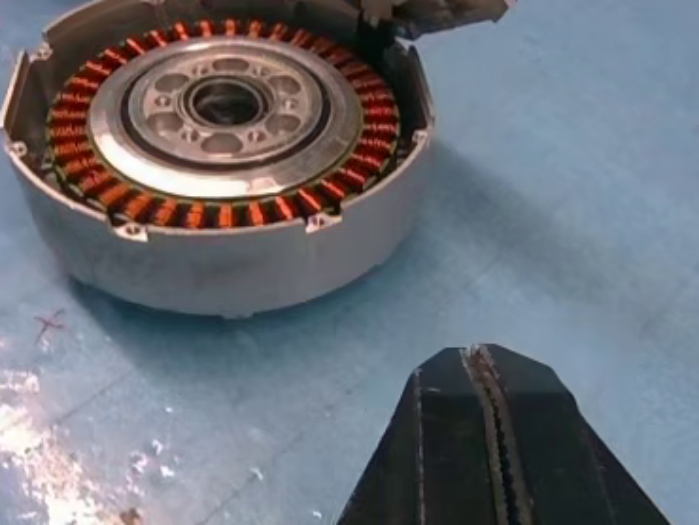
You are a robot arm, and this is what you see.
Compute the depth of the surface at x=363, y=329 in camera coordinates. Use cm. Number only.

17.6

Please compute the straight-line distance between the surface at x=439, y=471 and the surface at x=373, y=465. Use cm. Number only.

0.9

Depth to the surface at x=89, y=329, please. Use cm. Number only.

17.4

